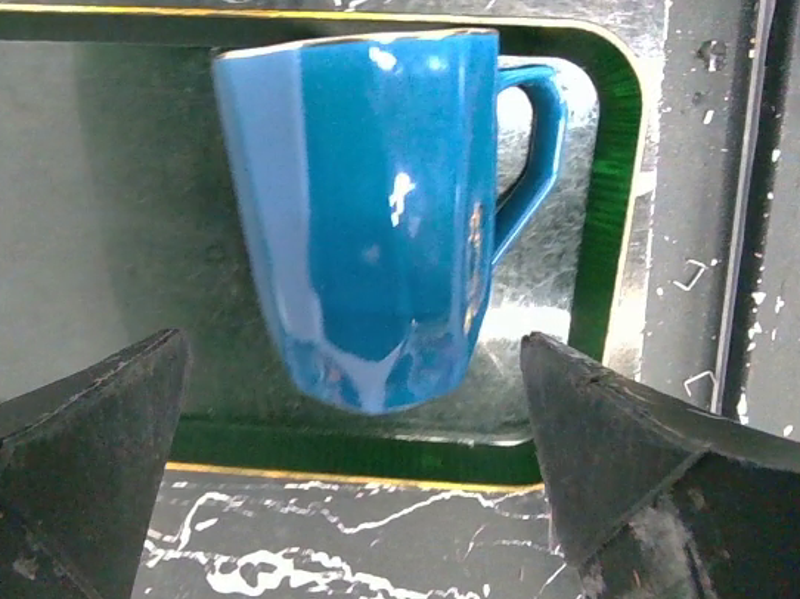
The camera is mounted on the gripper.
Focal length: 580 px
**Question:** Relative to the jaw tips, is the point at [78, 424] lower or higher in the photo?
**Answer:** lower

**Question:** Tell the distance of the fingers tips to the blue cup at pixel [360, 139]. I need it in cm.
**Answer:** approx. 5.3 centimetres

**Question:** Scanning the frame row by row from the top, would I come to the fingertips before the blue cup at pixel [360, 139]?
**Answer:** no

